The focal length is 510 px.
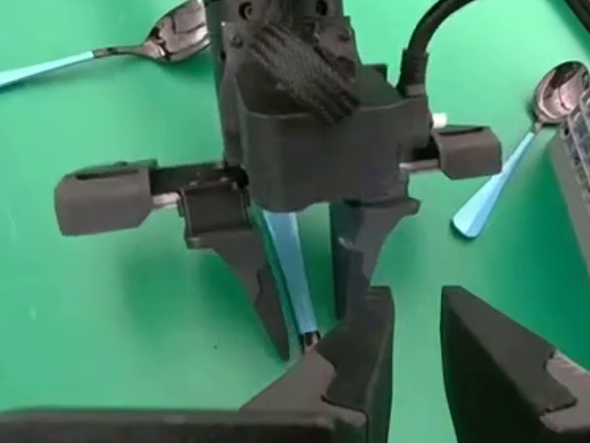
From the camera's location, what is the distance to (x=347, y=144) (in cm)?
16.7

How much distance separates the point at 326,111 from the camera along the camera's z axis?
16.0 centimetres

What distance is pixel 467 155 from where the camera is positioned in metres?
0.218

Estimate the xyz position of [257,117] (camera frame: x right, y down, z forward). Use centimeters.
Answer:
(-1.1, -3.3, 16.4)

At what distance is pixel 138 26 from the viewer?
1.134ft

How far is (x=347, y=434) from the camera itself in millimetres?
41

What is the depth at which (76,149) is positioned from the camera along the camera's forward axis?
0.970 feet

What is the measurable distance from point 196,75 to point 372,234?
16.9cm

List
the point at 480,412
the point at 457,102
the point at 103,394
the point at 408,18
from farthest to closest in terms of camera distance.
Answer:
the point at 408,18 → the point at 457,102 → the point at 103,394 → the point at 480,412

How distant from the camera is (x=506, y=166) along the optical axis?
1.026ft

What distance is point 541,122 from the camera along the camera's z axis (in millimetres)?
331

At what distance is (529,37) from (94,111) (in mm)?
318

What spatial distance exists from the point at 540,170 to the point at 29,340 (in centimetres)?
30.0

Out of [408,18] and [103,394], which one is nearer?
[103,394]

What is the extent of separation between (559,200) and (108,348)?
0.269 meters

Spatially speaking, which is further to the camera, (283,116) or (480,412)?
(283,116)

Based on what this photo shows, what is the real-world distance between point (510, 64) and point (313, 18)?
23.8 cm

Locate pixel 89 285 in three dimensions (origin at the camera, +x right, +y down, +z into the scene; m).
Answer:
(-0.096, 0.030, 0.260)

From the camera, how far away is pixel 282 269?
0.885 ft

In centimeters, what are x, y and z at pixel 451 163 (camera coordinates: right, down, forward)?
(6.9, -2.5, 21.8)

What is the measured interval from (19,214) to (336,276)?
0.160 metres

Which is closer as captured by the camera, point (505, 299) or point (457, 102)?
point (505, 299)

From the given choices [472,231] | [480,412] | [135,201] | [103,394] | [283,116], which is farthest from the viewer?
[472,231]
